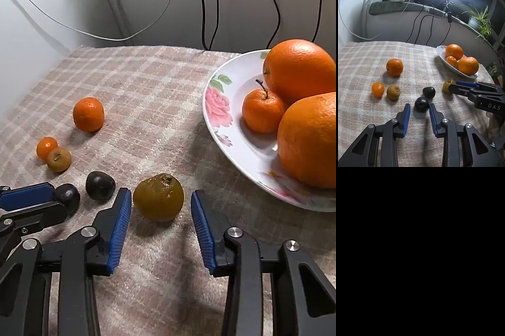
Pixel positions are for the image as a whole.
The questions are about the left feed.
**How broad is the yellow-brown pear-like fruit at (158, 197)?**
about 0.034 m

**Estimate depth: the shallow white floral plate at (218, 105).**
about 0.155 m

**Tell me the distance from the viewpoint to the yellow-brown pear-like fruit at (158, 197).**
about 0.121 m

